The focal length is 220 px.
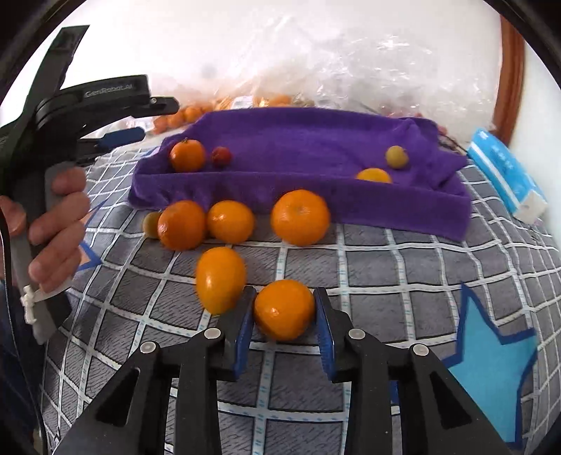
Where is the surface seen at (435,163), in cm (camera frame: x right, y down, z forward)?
(16.9, -8.4, 18.9)

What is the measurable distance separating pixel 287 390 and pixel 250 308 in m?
0.048

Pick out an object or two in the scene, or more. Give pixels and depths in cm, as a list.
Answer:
- checked cloth (367, 276): 13.6 cm
- orange (283, 310): 9.6 cm
- purple towel (301, 146): 25.6 cm

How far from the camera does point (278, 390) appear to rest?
0.089m

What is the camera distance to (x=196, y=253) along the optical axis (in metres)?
0.155

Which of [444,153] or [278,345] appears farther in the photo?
[444,153]

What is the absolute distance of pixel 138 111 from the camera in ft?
0.384

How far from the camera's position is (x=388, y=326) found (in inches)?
4.38

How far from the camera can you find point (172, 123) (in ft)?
1.200

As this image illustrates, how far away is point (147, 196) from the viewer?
183mm

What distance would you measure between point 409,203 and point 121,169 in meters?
0.399

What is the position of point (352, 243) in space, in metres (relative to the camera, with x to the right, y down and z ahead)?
(0.051, 0.004, 0.159)

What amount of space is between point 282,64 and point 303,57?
0.142 ft

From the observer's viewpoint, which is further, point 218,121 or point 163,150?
point 218,121

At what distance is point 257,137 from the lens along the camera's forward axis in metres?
0.284

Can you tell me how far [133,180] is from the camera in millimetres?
177

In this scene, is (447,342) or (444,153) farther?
(444,153)

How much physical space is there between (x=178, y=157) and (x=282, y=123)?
168mm
